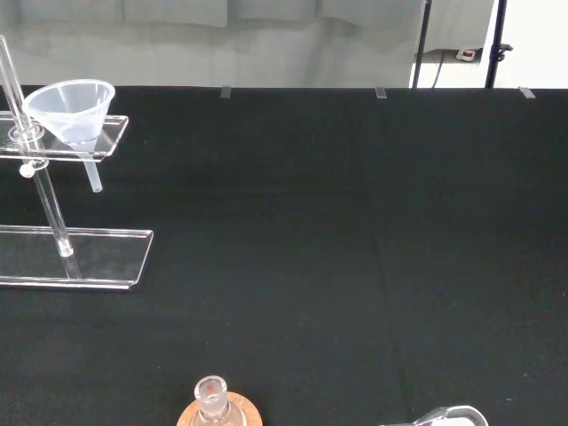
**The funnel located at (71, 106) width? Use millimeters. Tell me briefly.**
A grasp on the funnel located at (71, 106) requires a jaw opening of about 74 millimetres.

